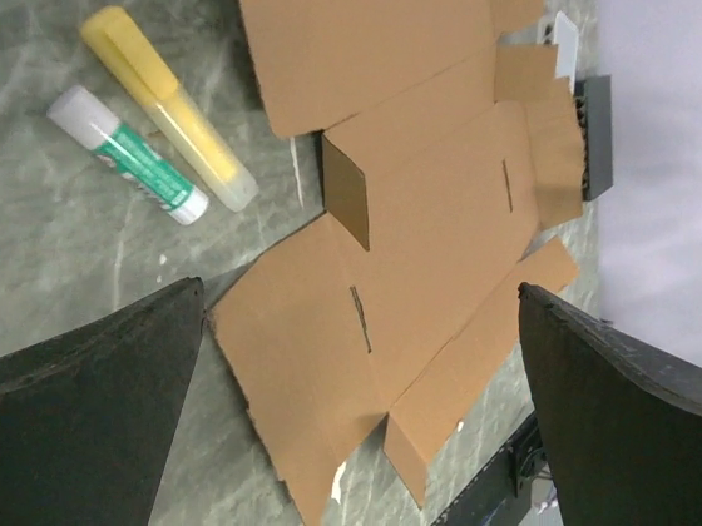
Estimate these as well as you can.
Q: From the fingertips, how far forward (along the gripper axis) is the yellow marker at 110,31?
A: 137 mm or so.
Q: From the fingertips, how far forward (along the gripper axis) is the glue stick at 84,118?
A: 101 mm or so.
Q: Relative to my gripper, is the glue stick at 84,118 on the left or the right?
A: That's left.
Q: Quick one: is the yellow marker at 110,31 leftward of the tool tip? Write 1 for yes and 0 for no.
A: 1
